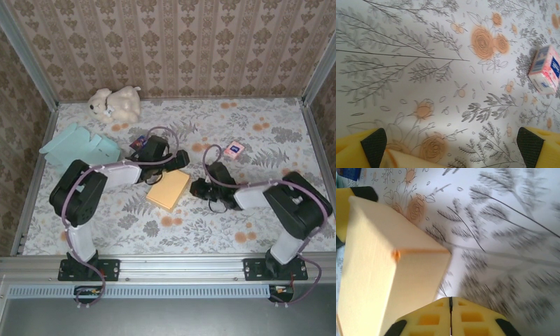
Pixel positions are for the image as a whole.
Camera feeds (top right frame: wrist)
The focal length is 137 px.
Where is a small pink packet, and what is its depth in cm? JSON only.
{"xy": [544, 69], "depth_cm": 21.9}
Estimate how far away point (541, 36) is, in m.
0.285
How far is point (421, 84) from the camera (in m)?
0.130
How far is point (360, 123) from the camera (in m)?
0.101
